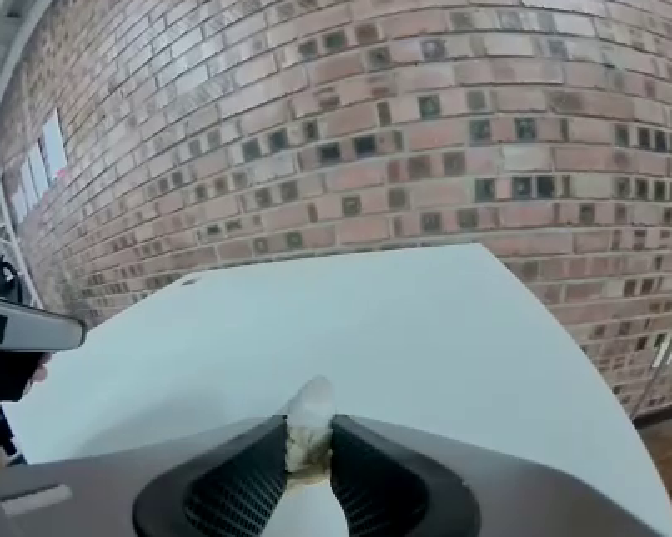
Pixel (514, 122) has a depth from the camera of 43.0 centimetres.
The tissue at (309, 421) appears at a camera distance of 9.8 centimetres.
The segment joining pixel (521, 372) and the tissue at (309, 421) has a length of 18.9 centimetres.
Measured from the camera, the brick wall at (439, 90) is 44.6 centimetres away.
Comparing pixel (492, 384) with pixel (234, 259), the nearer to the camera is pixel (492, 384).
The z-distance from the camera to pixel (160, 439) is 15.9 centimetres.
